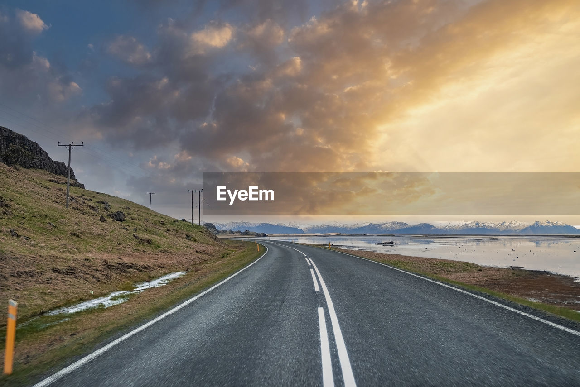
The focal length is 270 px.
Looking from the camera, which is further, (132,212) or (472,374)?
(132,212)

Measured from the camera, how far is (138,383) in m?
3.80

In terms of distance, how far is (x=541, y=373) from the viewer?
3.76 meters

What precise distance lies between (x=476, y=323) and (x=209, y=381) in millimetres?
5762

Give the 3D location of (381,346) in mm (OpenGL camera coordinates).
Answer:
(1628, -2739, -4770)

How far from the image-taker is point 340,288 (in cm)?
1041

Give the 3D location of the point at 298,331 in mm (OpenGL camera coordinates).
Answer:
(189, -2941, -5711)

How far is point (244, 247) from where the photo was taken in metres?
57.6

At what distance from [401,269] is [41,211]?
32.1m

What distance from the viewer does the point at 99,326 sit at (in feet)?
23.9

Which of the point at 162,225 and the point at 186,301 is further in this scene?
the point at 162,225

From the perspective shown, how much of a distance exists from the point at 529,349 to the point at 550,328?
170cm

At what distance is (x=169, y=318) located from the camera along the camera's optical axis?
715cm

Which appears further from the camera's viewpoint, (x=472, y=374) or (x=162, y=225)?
(x=162, y=225)

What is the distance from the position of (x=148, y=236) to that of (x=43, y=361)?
1293 inches

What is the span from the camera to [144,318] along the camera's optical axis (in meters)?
7.37

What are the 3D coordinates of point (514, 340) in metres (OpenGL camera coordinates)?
(4.20, -2.75, -5.01)

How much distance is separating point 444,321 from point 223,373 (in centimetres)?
506

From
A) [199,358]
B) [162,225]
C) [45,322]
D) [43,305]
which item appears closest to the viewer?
[199,358]

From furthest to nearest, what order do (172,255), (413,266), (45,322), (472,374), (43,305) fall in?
(172,255), (413,266), (43,305), (45,322), (472,374)

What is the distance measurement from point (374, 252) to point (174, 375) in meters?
41.9

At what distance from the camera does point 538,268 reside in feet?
102

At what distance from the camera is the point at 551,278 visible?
23453 millimetres
